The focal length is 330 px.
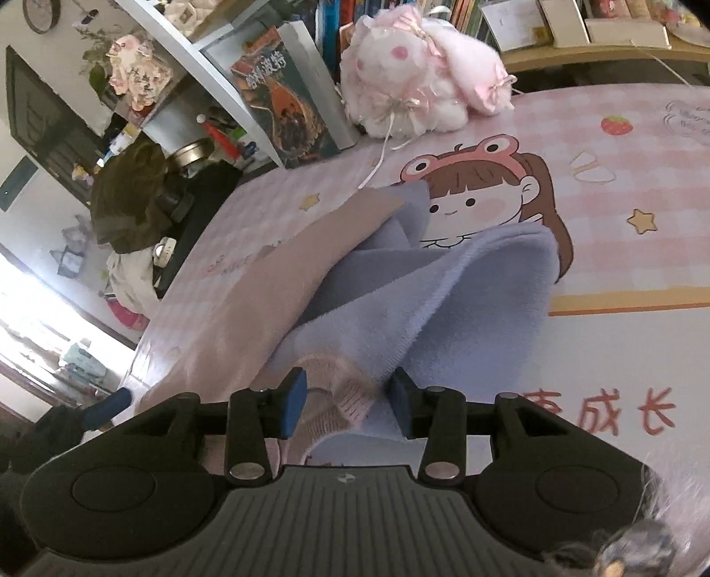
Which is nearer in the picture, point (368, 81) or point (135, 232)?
point (368, 81)

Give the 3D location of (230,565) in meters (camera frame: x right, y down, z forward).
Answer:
(-0.016, 0.038, 0.033)

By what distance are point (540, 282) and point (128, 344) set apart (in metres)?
2.866

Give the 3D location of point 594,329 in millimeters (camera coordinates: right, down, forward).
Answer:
(152, 20, 157)

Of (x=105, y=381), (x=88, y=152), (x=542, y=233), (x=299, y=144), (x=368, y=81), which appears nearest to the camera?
(x=542, y=233)

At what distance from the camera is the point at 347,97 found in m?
0.416

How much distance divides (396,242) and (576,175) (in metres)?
0.174

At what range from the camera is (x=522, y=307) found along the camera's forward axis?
6.10 inches

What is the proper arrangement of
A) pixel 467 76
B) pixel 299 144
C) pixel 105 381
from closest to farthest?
pixel 467 76 → pixel 299 144 → pixel 105 381

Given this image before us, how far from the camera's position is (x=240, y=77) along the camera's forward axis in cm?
47.2

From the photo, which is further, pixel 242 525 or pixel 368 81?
pixel 368 81

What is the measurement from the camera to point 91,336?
2.621m

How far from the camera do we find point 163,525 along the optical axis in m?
0.038

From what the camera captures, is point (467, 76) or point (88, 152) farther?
point (88, 152)

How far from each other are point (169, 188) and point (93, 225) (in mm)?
215

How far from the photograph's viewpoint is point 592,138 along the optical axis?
0.226m

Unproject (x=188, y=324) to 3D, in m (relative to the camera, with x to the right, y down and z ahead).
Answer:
(-0.237, 0.043, 0.469)

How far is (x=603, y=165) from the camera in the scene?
20.5 centimetres

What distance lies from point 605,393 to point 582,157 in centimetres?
21.3

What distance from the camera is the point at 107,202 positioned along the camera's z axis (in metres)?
0.616

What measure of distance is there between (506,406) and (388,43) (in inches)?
15.06

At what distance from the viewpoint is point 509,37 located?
0.308 metres

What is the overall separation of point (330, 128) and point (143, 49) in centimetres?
45.7
